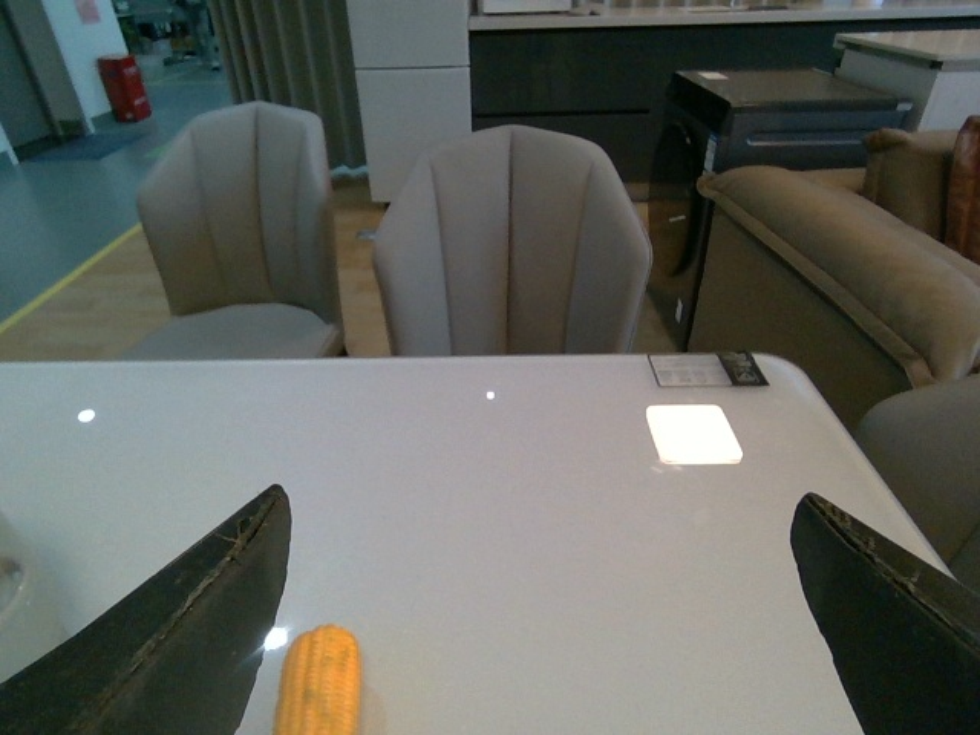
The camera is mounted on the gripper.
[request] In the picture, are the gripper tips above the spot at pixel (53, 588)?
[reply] yes
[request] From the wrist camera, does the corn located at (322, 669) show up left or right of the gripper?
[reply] left
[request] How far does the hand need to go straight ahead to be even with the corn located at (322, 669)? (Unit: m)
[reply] 0.147 metres
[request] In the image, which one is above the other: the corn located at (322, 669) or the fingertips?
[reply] the fingertips
